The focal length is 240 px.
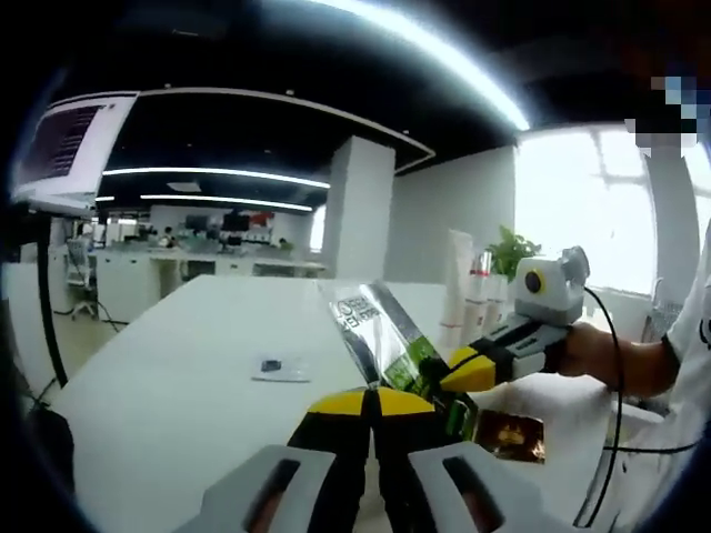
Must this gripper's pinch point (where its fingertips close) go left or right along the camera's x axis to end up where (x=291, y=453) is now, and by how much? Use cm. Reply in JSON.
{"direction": "left", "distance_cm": 2.1}

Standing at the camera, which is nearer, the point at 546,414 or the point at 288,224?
the point at 546,414

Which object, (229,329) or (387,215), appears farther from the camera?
(387,215)

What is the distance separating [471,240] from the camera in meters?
0.37

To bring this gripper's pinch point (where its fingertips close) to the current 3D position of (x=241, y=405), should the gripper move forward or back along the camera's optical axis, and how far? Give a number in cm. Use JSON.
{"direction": "forward", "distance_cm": 2.5}

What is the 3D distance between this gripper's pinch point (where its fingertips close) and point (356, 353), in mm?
15

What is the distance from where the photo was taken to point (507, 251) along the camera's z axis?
0.99 m

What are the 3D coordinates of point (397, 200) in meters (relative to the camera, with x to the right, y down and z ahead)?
(0.516, -1.335, 3.801)

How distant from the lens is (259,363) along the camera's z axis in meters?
0.23

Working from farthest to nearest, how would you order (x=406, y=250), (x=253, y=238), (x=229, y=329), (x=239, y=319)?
(x=253, y=238) > (x=406, y=250) > (x=239, y=319) > (x=229, y=329)

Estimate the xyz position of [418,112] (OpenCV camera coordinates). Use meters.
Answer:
(0.612, -1.978, 2.233)

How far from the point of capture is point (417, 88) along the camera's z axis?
5.966ft

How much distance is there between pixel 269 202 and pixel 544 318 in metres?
5.31

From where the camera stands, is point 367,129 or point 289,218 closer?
point 367,129

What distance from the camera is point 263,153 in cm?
335.3

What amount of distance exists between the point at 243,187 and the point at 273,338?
526.2 cm

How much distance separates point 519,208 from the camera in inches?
85.28

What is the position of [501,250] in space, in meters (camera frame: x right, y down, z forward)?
(0.665, -0.144, 1.020)

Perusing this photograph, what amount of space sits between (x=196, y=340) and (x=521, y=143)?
3248 millimetres

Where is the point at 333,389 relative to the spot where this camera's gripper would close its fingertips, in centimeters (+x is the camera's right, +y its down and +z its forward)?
(-2.9, 5.4, 8.3)

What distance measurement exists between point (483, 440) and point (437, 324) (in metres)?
0.35

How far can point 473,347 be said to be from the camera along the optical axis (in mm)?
194

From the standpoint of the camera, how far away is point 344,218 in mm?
2849

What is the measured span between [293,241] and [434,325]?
474.0cm

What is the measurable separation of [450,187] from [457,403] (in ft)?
10.70

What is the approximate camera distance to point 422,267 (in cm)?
330.7

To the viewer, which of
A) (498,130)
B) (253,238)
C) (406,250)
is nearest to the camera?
(498,130)
